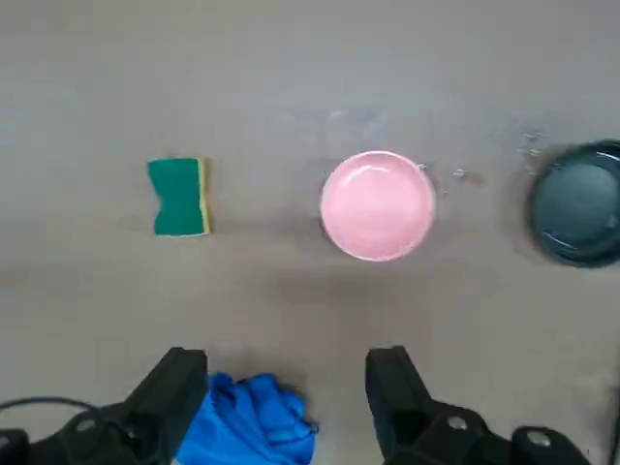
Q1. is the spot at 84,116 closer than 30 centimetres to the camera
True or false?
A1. false

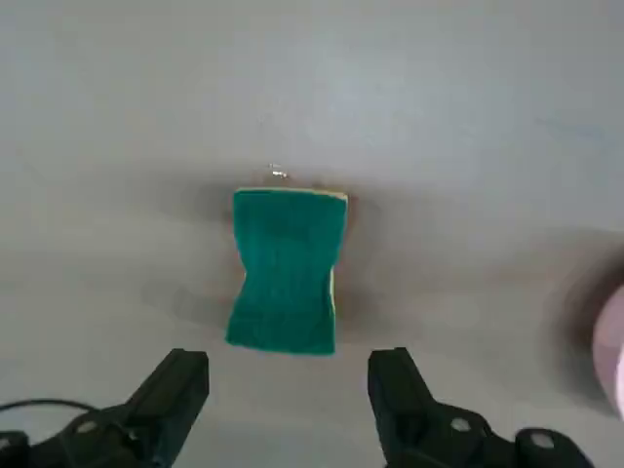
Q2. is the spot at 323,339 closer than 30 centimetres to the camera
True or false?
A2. true

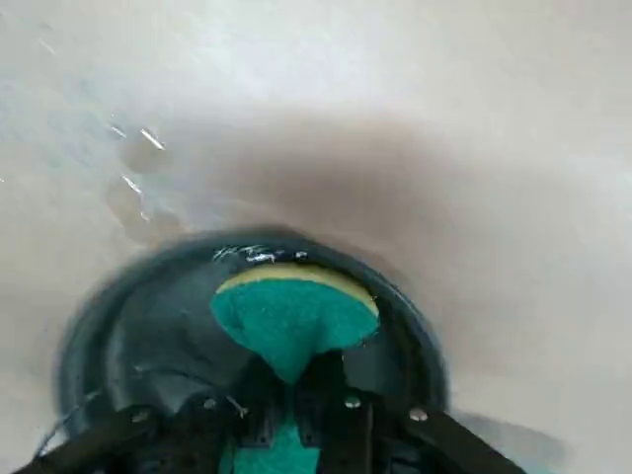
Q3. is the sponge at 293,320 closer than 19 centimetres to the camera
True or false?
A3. true

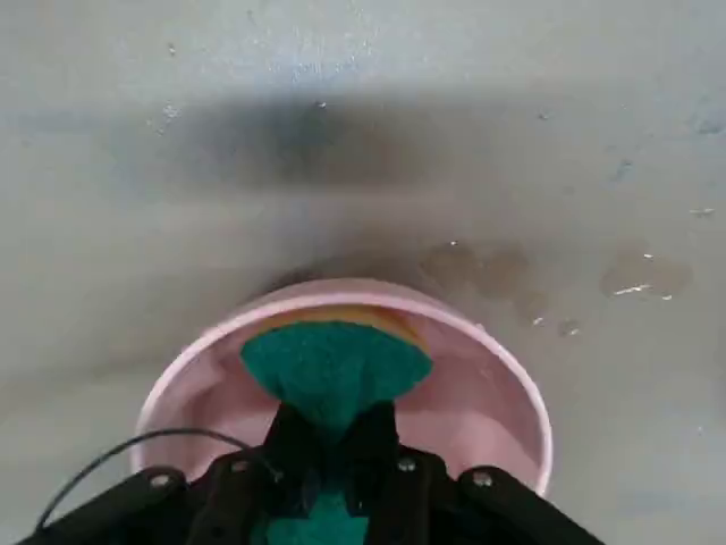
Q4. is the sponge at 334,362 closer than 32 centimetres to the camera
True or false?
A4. true

